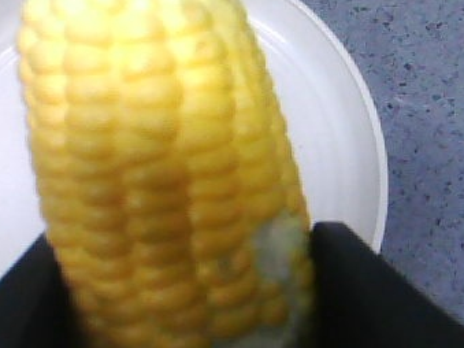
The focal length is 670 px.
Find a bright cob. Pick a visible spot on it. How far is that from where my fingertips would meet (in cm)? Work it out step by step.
Where the fingertips would meet: at (191, 269), depth ≈ 12.0 cm
Bright cob: at (174, 211), depth ≈ 9.3 cm
Forward = object depth - fingertip depth = 9.3 - 12.0 = -2.7 cm
Right of the fingertips ≈ -0.2 cm
Down from the fingertips ≈ -1.5 cm
Straight-line distance = √(forward² + right² + down²) = √((-2.7)² + (-0.2)² + (-1.5)²) = 3.1 cm
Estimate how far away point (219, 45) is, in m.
0.094
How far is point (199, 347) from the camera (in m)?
0.095
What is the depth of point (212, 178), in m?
0.094
